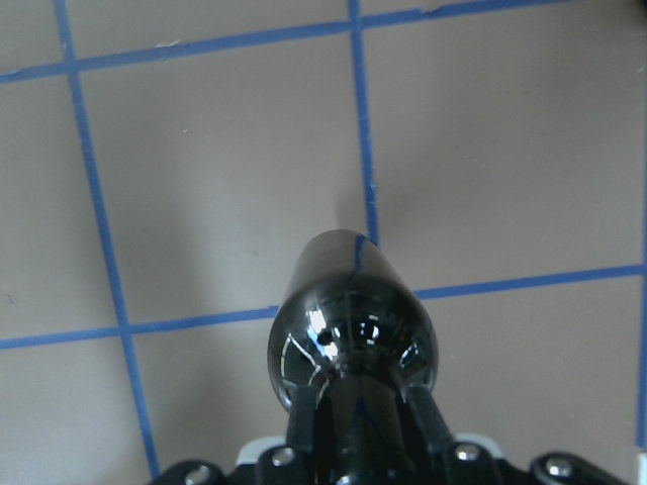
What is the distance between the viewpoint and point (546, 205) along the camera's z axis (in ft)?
1.355

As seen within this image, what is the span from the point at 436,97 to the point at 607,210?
183mm

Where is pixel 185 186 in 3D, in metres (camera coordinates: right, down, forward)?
(-0.128, -0.047, 0.415)

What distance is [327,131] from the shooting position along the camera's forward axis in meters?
0.403

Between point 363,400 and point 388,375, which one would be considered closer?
point 363,400

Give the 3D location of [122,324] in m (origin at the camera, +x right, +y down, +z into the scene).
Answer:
(-0.196, 0.081, 0.442)

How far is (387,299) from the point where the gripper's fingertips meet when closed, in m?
0.047

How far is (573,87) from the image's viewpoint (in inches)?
15.46

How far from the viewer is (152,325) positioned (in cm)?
44.1

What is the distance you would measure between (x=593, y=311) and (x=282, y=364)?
36.2 cm

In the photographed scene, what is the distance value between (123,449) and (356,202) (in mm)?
340

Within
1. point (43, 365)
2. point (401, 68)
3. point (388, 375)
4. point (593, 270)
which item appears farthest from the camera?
point (43, 365)

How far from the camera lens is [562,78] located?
0.392 m

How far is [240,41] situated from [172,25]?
58 mm

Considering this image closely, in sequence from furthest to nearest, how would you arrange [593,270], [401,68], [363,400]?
1. [593,270]
2. [401,68]
3. [363,400]

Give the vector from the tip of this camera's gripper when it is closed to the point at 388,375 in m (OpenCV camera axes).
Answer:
(0.010, -0.012, 0.006)

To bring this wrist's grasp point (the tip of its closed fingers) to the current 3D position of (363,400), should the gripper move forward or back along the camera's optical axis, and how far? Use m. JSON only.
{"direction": "back", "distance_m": 0.018}

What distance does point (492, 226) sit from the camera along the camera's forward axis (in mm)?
418

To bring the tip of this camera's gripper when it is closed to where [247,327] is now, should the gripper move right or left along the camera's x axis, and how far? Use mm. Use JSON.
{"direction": "left", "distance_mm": 88}

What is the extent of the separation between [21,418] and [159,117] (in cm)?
33.3

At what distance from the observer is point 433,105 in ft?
1.304

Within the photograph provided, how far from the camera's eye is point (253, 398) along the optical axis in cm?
45.5

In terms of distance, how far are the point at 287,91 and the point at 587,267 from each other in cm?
31.1

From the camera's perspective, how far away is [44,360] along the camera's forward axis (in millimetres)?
450

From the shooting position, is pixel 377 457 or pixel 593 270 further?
pixel 593 270

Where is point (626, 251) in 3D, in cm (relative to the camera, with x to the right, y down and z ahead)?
(26.8, 1.1, 42.0)

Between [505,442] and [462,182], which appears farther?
[505,442]
